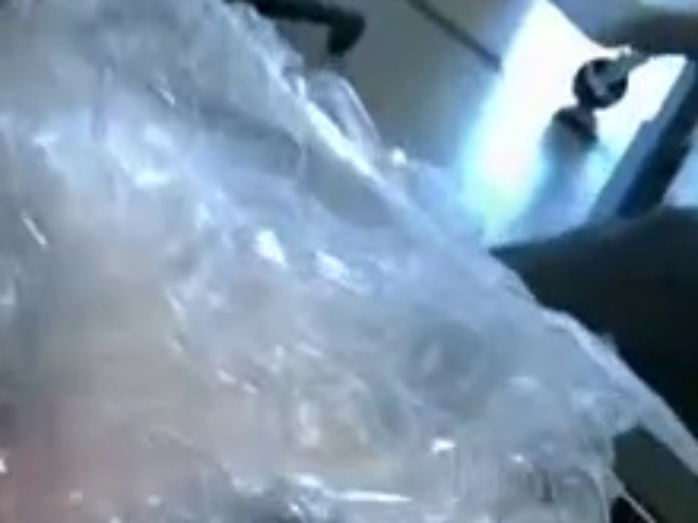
1. What's the camera depth reading for point x=452, y=74, in centimeters? Roughly is fine. Tell me briefly.
From the lens, point x=452, y=74 is about 205cm away.
2. Estimate the distance between the camera and point x=11, y=492. (in centimeters) Roughly is fine. Tell me briefly.
Point x=11, y=492 has a depth from the camera of 11cm.
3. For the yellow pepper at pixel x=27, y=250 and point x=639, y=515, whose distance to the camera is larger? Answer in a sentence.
This image doesn't seem to have a yellow pepper in it.
